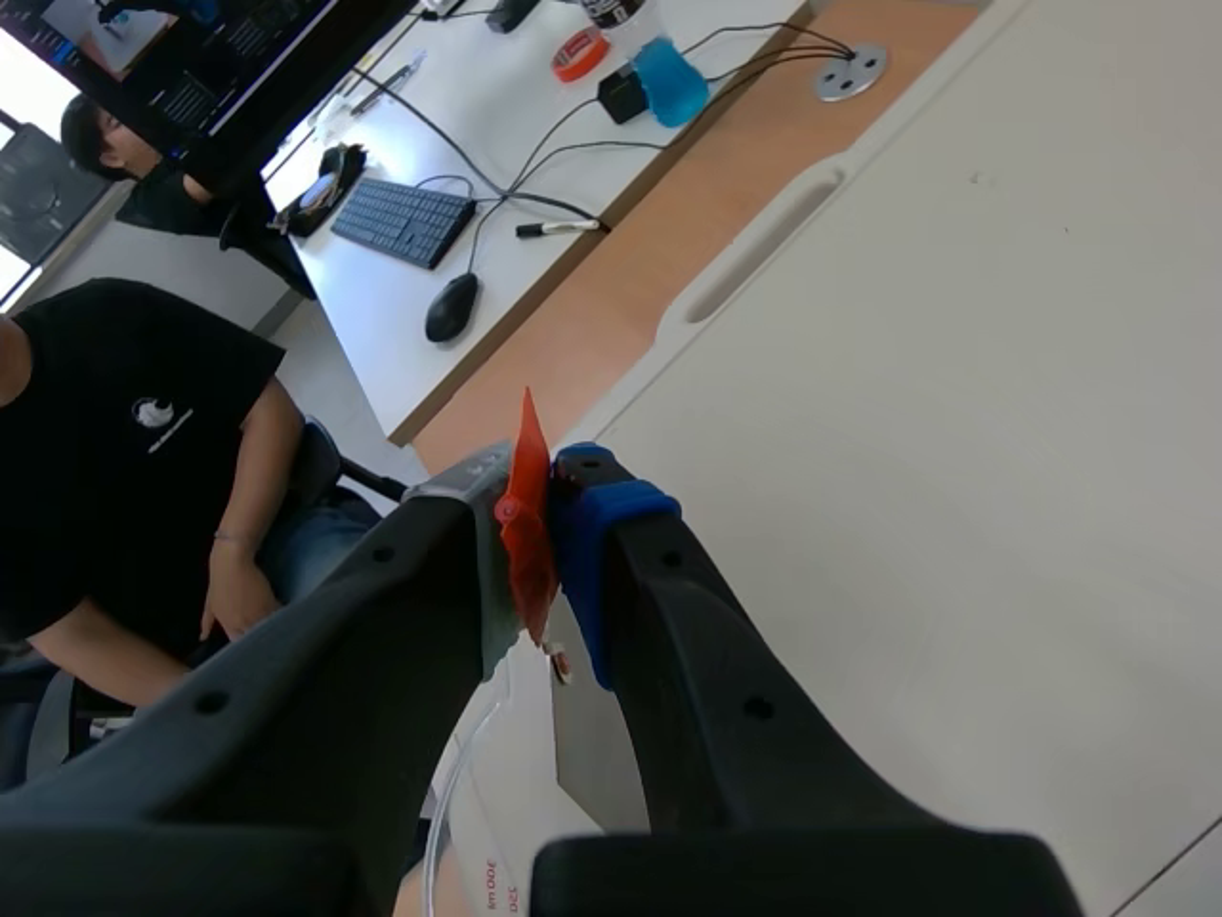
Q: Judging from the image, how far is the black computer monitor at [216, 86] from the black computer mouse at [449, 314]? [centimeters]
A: About 54.4 centimeters
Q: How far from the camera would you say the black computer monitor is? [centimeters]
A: About 105.5 centimeters
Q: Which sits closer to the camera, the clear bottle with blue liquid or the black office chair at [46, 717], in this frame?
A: The clear bottle with blue liquid
